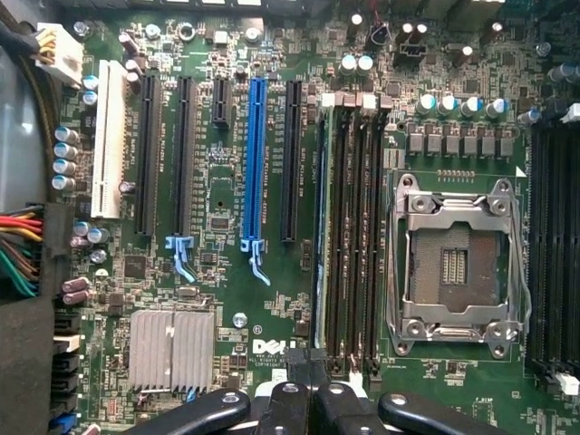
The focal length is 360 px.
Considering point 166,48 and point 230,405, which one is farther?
point 166,48

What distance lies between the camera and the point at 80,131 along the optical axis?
206 millimetres

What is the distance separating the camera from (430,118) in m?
0.208

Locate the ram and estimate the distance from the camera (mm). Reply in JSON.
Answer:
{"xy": [319, 236], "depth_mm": 198}

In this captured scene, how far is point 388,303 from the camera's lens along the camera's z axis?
202mm

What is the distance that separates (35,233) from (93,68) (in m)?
0.101

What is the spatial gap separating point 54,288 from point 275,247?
0.121 metres

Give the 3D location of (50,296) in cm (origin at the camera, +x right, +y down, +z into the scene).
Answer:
(-12.3, 3.9, 18.2)

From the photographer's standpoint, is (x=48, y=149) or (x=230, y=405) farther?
(x=48, y=149)

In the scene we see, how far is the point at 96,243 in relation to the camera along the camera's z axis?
20.0 centimetres

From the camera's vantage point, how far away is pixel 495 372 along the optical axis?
0.670 feet

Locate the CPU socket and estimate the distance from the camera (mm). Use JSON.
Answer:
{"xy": [453, 262], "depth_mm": 204}

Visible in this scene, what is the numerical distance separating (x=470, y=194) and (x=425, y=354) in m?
0.096

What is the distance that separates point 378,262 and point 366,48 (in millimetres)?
125

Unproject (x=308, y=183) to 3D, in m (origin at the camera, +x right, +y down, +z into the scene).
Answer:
(0.011, -0.022, 0.206)

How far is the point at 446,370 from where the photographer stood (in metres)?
0.204

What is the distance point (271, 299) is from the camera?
0.204 m

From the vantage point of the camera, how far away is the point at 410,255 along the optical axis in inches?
7.97
